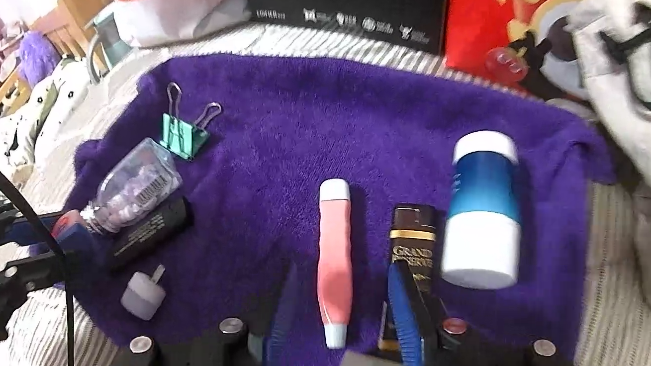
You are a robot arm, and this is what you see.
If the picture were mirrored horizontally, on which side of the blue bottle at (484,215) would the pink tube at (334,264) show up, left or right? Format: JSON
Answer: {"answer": "right"}
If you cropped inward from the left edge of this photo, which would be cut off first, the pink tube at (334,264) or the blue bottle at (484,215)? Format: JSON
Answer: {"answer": "the pink tube"}
